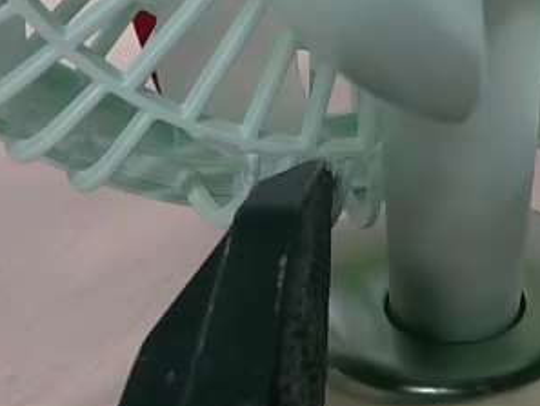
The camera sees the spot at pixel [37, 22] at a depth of 0.08 m.
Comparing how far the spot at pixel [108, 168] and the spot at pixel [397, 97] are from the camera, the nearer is the spot at pixel [397, 97].
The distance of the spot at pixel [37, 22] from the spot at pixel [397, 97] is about 0.04 m.
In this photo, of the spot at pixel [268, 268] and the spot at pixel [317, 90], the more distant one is the spot at pixel [317, 90].
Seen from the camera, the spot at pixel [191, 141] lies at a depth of 0.10 m.
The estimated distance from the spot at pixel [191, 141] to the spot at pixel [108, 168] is 0.01 m.
